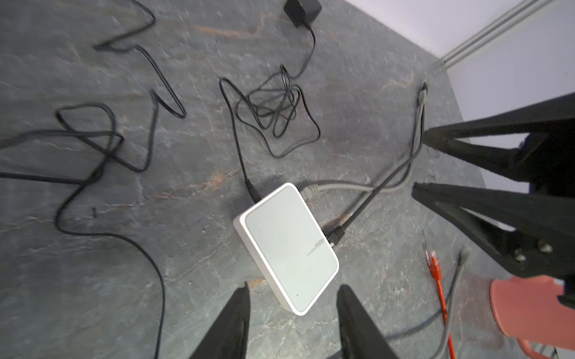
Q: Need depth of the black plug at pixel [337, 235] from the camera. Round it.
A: 25 cm.
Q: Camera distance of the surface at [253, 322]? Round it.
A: 19 cm.
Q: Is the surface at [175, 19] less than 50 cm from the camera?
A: Yes.
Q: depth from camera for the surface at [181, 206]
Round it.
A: 19 cm.
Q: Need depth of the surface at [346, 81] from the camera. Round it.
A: 36 cm.
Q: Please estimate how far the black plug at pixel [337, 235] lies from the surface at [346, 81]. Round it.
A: 25 cm.
